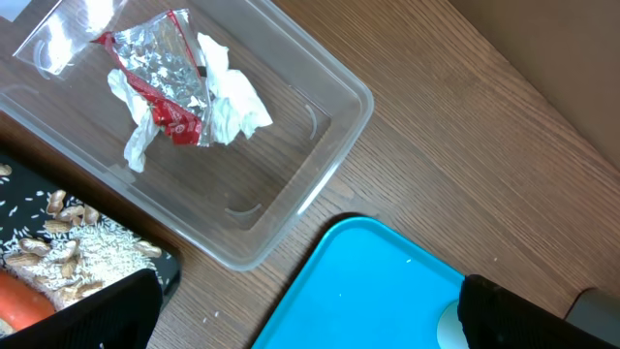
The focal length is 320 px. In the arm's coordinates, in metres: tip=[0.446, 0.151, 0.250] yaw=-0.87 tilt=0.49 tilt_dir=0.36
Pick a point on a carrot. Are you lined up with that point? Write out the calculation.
Carrot: pixel (26, 306)
Spot straight below the gripper: (268, 207)
Gap right in the image ≈ -0.220 m
Gap up in the image ≈ -0.089 m
Image right, in the arm's axes = (cos(yaw), sin(yaw)) = (cos(-0.87), sin(-0.87)) = (0.645, -0.764)
Image up, in the arm's axes = (-sin(yaw), cos(yaw)) = (0.764, 0.645)
Move = gap right * image right + gap up * image up = -0.220 * (0.645, -0.764) + (-0.089) * (0.764, 0.645) = (-0.210, 0.111) m
New position = tip + move = (0.446, 0.151) + (-0.210, 0.111) = (0.236, 0.262) m
Distance to move = sqrt((-0.210)^2 + 0.111^2) = 0.238 m
Lined up (within 0.02 m)? 0.238 >= 0.02, so no
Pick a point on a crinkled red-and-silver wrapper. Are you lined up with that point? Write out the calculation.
Crinkled red-and-silver wrapper: pixel (153, 49)
Spot straight below the gripper: (268, 207)
Gap right in the image ≈ -0.105 m
Gap up in the image ≈ 0.142 m
Image right, in the arm's axes = (cos(yaw), sin(yaw)) = (cos(-0.87), sin(-0.87)) = (0.645, -0.764)
Image up, in the arm's axes = (-sin(yaw), cos(yaw)) = (0.764, 0.645)
Move = gap right * image right + gap up * image up = -0.105 * (0.645, -0.764) + 0.142 * (0.764, 0.645) = (0.041, 0.172) m
New position = tip + move = (0.446, 0.151) + (0.041, 0.172) = (0.487, 0.323) m
Distance to move = sqrt(0.041^2 + 0.172^2) = 0.177 m
Lined up (within 0.02 m)? 0.177 >= 0.02, so no
